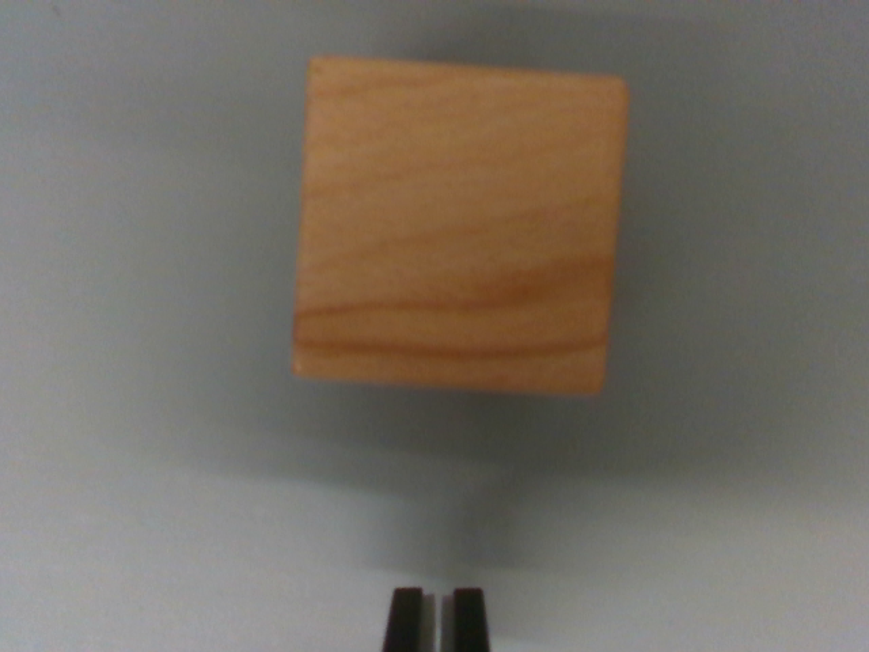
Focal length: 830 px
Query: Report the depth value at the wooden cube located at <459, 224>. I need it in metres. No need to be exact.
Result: 0.11 m
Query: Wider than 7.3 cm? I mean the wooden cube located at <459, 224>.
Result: no
